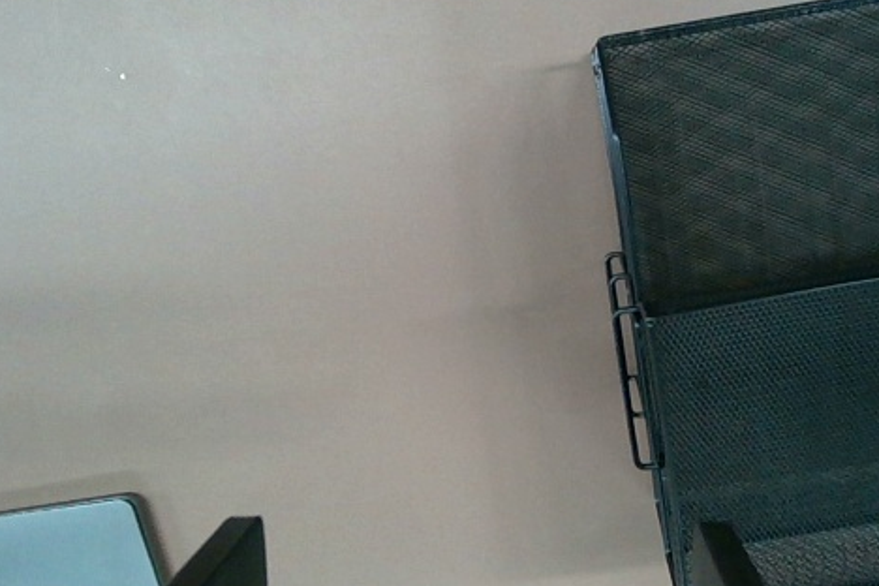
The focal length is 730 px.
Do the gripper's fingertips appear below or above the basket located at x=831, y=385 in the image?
below
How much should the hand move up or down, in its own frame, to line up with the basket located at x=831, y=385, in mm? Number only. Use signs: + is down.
57
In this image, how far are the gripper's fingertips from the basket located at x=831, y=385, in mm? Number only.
407
